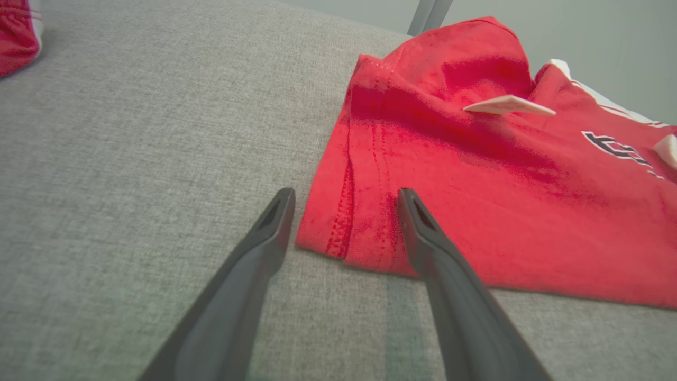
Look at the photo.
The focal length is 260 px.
What is the distance between the surface at (x=562, y=28) and the surface at (x=313, y=102), measured point to point?
=> Estimated: 0.692 m.
Give an estimate of the distance between the surface at (x=451, y=216) and the surface at (x=348, y=181).
=> Around 0.050 m, point to point.
I'd like the distance from the camera to the surface at (x=183, y=243).
=> Close to 0.089 m.
Depth to the surface at (x=451, y=216), please.
=> 0.119 m or so.
